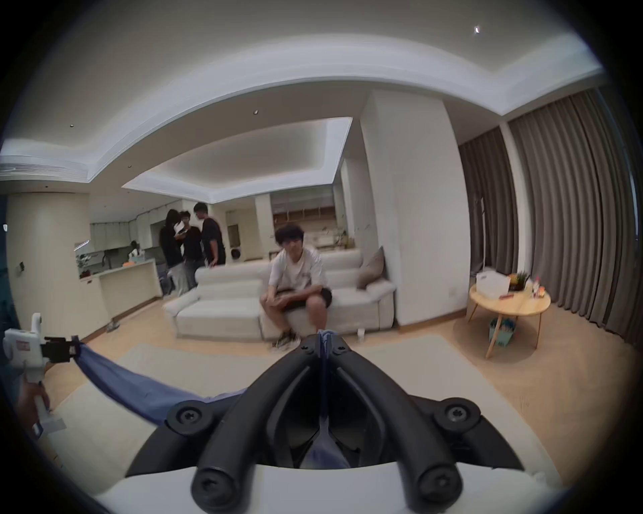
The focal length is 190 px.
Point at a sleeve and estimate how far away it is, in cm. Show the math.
Pixel: (318, 277)
Endpoints: (316, 252), (319, 285)
Size in the image = sqrt((319 - 316)^2 + (285 - 252)^2) = 33 px
True size ≈ 27.1 cm
Distance = focal length * true size / size in the image = 190 * 27.1 / 33 = 156.0 cm
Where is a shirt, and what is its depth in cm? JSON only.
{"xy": [298, 275], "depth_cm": 164.2}
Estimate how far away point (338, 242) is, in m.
3.87
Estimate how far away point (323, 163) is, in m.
4.37
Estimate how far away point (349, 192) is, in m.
3.49
